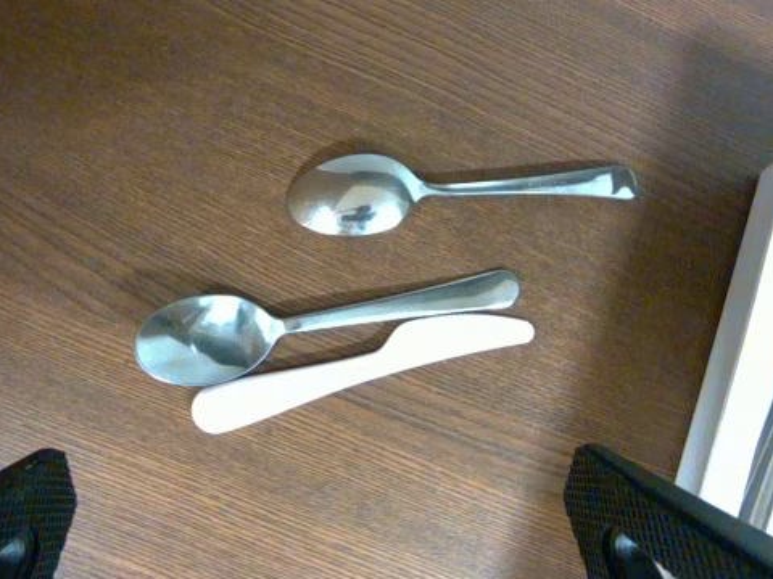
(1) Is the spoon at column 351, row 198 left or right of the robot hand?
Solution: Right.
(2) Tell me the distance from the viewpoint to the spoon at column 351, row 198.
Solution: ~265 mm.
